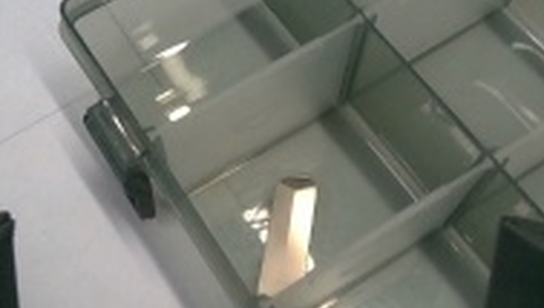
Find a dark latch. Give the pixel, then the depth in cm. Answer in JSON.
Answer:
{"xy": [122, 156], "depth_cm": 15.4}

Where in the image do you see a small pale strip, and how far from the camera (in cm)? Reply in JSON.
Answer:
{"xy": [289, 237], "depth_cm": 17.5}

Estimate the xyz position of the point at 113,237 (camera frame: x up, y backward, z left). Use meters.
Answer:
(-0.025, -0.179, 0.047)

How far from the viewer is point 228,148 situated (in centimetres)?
17.6

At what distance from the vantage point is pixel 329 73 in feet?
0.577

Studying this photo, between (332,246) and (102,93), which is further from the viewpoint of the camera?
(332,246)

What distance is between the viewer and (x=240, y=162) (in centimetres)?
18.9

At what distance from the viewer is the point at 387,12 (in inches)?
6.77

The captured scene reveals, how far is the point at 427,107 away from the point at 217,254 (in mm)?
64

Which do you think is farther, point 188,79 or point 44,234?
point 188,79

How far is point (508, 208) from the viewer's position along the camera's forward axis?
0.499 ft

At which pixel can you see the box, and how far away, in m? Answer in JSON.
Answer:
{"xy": [447, 148], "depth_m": 0.162}

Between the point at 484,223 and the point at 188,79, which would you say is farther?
the point at 188,79

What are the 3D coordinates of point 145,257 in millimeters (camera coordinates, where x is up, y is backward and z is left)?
(-30, -177, 37)

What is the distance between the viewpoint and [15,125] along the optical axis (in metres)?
0.195

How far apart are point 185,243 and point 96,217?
1.12 inches

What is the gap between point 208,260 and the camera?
161 mm

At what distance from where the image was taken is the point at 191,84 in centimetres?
20.3

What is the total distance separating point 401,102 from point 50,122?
0.352 ft

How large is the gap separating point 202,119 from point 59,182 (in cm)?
6.1
